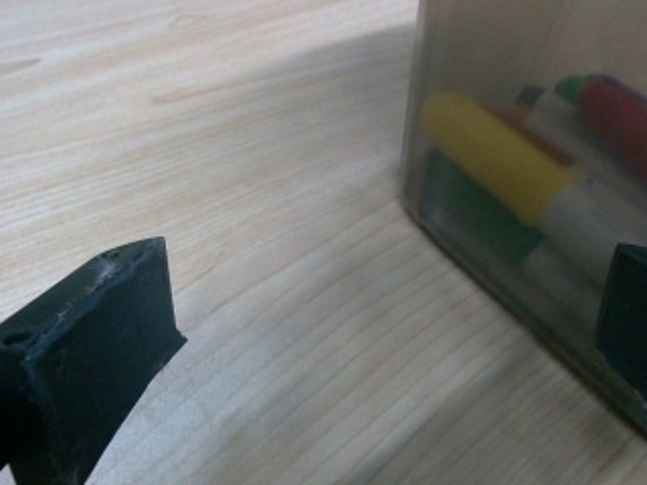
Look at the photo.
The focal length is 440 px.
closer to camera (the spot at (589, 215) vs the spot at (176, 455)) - the spot at (589, 215)
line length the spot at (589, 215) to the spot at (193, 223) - 0.124 metres
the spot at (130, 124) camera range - 0.187 metres
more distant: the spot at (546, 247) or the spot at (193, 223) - the spot at (193, 223)
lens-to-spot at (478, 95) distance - 0.122 metres
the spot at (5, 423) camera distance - 0.059 metres
